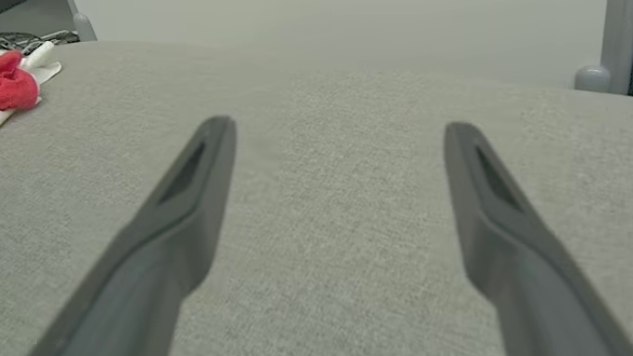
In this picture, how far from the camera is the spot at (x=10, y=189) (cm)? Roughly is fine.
Around 35 cm

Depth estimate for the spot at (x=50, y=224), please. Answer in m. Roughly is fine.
Around 0.31 m

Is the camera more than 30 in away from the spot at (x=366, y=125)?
No

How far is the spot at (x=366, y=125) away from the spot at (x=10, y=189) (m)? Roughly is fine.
Around 0.23 m

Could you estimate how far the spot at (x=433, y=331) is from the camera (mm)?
Around 213 mm

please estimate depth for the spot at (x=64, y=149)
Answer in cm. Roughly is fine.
Around 38 cm

